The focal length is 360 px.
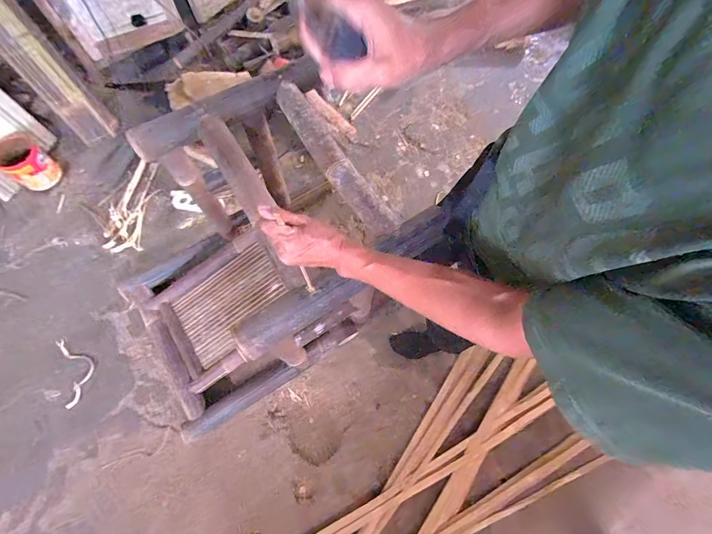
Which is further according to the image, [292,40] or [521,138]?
[292,40]

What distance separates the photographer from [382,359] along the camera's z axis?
1247 mm

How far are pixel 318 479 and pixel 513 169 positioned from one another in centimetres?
109.3

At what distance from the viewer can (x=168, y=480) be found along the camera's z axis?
1.105 meters

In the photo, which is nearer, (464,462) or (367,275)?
(367,275)

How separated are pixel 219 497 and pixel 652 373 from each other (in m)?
1.241

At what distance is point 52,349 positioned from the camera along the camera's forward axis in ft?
4.000

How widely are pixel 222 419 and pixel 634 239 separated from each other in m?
1.190

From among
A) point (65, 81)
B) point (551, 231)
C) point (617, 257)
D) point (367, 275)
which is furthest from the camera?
point (65, 81)

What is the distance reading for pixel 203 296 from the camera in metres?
1.204

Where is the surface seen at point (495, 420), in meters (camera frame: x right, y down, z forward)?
(0.437, 0.481, 1.132)

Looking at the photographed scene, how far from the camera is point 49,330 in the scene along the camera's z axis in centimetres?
123.6

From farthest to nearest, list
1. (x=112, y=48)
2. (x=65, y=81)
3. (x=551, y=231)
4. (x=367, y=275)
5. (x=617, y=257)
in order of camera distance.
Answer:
(x=112, y=48)
(x=65, y=81)
(x=367, y=275)
(x=551, y=231)
(x=617, y=257)

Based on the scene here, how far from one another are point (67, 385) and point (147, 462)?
0.373 metres

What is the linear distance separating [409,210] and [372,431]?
82.2 centimetres

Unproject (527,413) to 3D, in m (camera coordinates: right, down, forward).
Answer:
(0.540, 0.459, 1.134)

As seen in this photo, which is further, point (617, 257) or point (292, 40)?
point (292, 40)

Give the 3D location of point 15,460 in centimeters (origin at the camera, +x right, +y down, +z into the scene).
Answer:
(-103.0, 58.5, 109.2)

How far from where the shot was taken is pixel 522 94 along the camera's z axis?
5.478 feet

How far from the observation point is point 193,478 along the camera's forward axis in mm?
1108

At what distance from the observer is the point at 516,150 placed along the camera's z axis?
35.1cm

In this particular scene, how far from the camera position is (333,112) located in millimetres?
1519

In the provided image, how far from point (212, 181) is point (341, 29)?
84.6 centimetres
